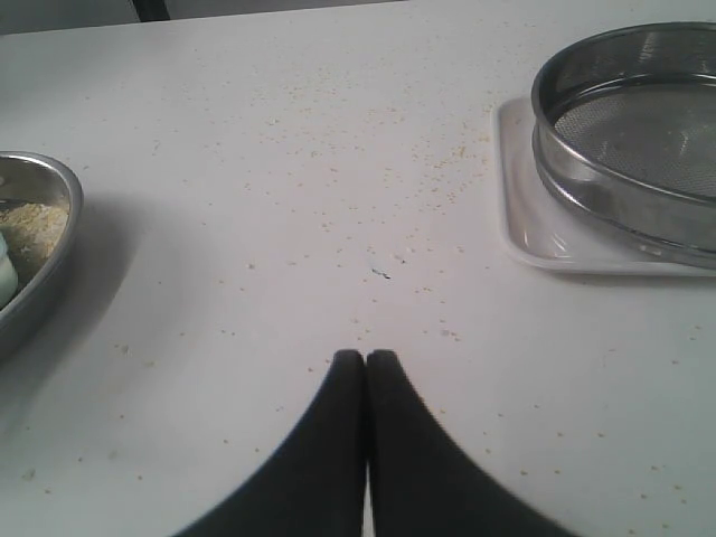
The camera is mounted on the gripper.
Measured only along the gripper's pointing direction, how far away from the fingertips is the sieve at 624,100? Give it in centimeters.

Around 32.1 cm

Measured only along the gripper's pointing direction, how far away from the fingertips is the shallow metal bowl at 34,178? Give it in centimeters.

Around 28.4 cm

